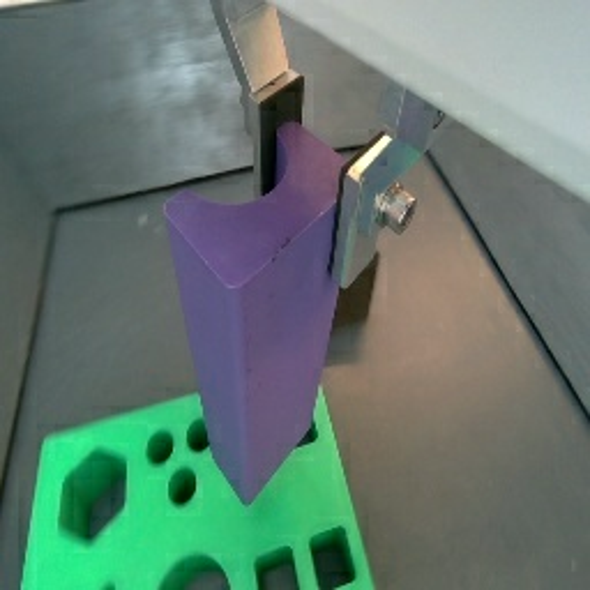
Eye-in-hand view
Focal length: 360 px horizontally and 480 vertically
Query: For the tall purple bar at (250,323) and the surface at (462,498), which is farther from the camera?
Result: Comparing the tall purple bar at (250,323) with the surface at (462,498), the object at greater depth is the surface at (462,498).
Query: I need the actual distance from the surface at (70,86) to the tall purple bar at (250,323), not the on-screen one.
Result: The estimated distance from the tall purple bar at (250,323) to the surface at (70,86) is 0.493 meters.
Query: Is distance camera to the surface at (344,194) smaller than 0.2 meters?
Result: Yep
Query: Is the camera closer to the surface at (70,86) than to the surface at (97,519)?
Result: Nope
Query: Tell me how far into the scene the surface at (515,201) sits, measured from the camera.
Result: In this image, the depth of the surface at (515,201) is roughly 0.423 meters.
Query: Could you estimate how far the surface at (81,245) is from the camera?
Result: The distance between the lens and the surface at (81,245) is 0.467 meters.
